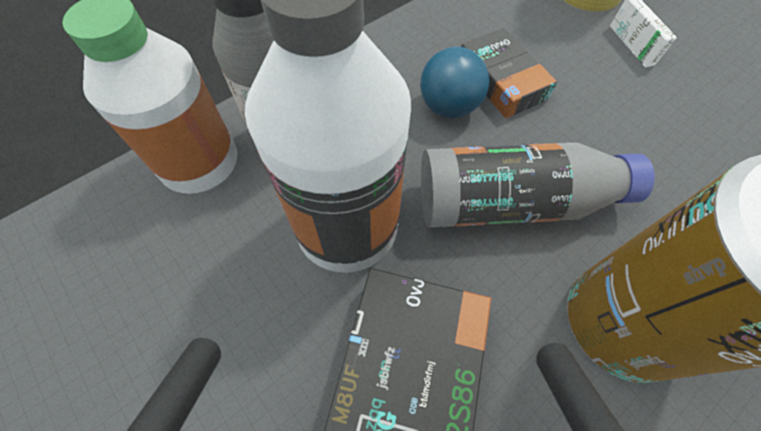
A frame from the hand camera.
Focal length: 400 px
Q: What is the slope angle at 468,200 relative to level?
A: 50°
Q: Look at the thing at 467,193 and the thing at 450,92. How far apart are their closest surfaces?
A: 3.7 centimetres
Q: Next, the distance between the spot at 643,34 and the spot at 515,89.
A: 12.8 centimetres
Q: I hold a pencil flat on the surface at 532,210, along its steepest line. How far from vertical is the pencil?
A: 18°
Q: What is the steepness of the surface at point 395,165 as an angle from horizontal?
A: 90°
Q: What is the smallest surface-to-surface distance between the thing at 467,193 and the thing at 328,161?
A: 1.7 centimetres
